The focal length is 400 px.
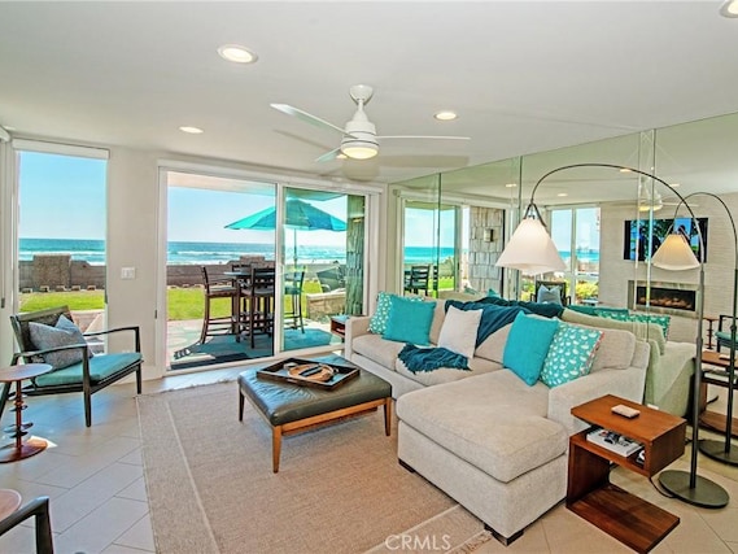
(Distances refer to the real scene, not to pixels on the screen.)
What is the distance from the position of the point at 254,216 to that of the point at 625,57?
15.5 feet

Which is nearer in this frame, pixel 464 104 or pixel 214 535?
pixel 214 535

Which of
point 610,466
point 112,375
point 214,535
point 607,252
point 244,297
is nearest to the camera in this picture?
point 214,535

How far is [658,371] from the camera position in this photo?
3.04 metres

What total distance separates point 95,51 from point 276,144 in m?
1.92

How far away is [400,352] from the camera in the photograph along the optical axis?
152 inches

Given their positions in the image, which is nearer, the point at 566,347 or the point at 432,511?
the point at 432,511

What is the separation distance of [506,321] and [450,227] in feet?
7.35

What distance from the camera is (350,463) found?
2.71 m

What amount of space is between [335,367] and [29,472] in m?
2.13

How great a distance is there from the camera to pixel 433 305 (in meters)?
4.31

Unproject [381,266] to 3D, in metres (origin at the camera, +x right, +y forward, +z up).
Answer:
(0.20, 6.24, 0.16)

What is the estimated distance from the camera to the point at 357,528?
6.83 ft

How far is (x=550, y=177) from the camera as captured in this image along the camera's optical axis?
4.34 meters

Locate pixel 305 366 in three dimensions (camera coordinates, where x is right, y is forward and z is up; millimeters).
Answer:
(-535, 3313, -749)

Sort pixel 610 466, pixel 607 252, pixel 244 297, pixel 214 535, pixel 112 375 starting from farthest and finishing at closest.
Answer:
pixel 244 297
pixel 607 252
pixel 112 375
pixel 610 466
pixel 214 535

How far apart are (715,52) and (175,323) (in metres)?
6.86

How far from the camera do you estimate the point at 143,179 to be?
4.24 meters

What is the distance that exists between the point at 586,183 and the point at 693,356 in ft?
5.95

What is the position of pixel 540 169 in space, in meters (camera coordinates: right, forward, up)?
(1.86, 4.37, 1.17)

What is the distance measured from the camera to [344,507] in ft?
7.37

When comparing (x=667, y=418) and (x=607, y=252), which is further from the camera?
(x=607, y=252)

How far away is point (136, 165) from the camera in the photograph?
420cm
